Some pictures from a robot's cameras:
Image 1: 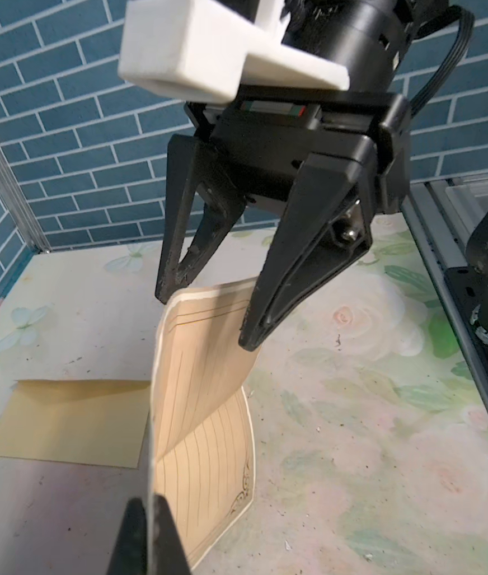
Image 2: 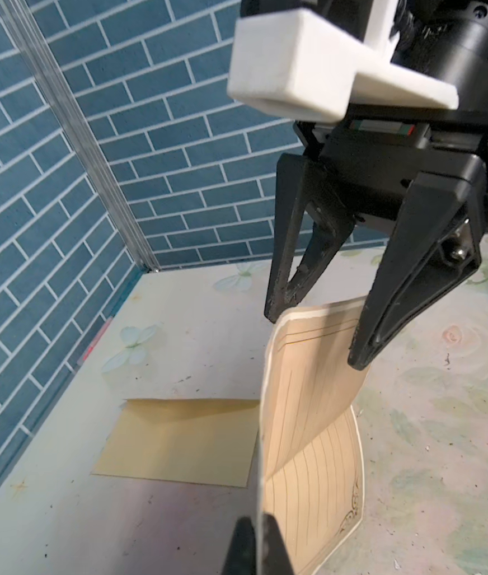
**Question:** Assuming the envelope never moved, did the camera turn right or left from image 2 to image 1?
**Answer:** right

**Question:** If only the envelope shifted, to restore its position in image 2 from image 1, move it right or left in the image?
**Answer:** right

